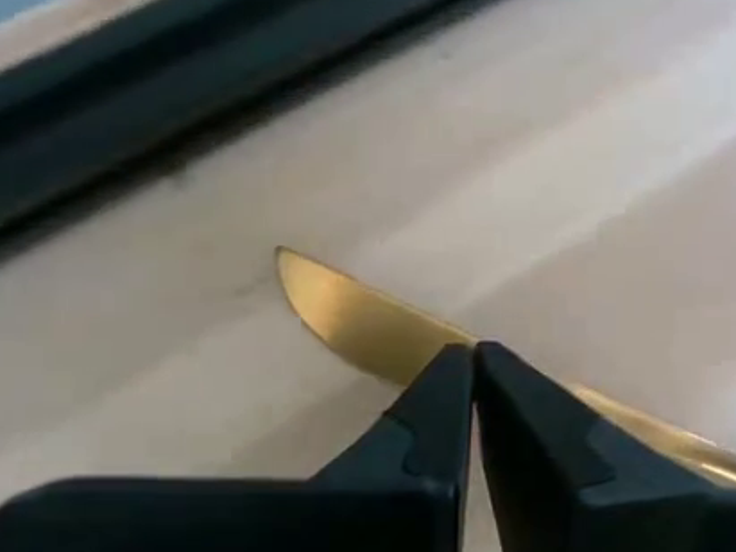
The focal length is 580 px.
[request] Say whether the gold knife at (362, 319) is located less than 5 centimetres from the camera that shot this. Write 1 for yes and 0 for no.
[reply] 0
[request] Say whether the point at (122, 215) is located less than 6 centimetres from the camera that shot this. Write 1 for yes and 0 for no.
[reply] 0
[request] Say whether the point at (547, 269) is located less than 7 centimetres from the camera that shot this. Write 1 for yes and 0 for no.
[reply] 0
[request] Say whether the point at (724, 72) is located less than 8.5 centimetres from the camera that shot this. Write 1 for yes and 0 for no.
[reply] 0
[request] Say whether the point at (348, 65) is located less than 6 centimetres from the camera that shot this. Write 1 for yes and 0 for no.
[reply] 0
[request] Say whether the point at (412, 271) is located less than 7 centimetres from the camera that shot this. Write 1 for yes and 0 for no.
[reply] 0
